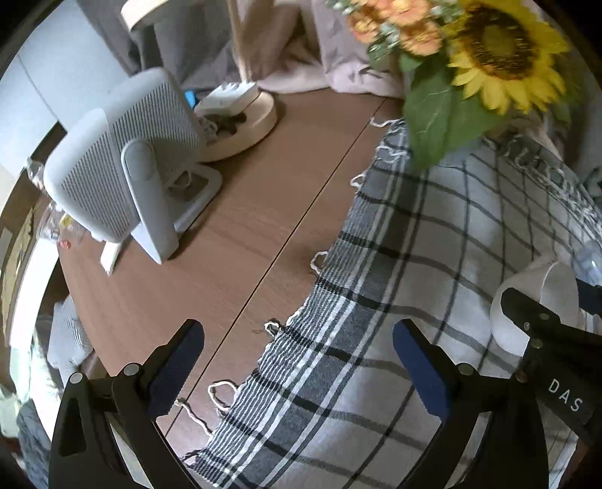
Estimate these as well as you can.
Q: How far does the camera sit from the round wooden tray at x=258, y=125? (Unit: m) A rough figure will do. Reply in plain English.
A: The camera is separated from the round wooden tray at x=258, y=125 by 0.29 m.
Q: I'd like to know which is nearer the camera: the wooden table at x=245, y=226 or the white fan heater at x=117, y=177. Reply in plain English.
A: In the comparison between the wooden table at x=245, y=226 and the white fan heater at x=117, y=177, the closer to the camera is the white fan heater.
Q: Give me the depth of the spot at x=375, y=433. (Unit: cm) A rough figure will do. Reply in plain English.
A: The distance from the camera to the spot at x=375, y=433 is 14 cm.
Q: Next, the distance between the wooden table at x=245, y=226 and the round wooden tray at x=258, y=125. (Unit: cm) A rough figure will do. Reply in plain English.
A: A straight line from the wooden table at x=245, y=226 to the round wooden tray at x=258, y=125 would be 16 cm long.
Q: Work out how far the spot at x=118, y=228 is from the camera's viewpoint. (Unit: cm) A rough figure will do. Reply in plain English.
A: The spot at x=118, y=228 is at a depth of 16 cm.
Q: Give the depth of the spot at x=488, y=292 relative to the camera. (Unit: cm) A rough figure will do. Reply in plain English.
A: The camera sees the spot at x=488, y=292 at a depth of 17 cm.
